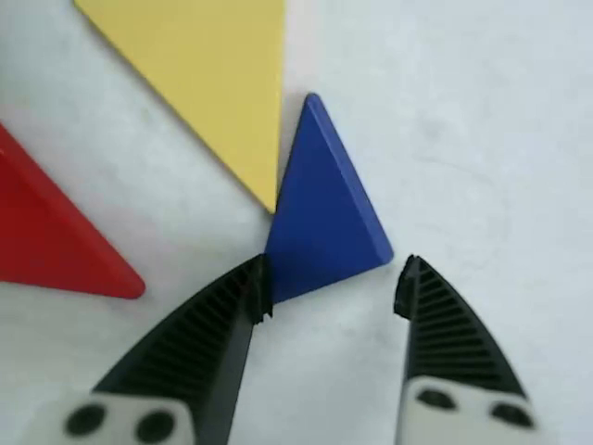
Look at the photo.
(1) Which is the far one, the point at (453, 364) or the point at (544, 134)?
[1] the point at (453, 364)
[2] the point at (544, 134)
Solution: 2
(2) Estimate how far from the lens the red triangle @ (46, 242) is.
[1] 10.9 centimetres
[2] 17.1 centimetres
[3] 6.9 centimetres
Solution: 1
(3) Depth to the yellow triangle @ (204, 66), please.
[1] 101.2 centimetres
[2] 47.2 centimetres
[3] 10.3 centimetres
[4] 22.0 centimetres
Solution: 3
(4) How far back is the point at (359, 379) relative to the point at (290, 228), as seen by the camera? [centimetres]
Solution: 2.1 centimetres
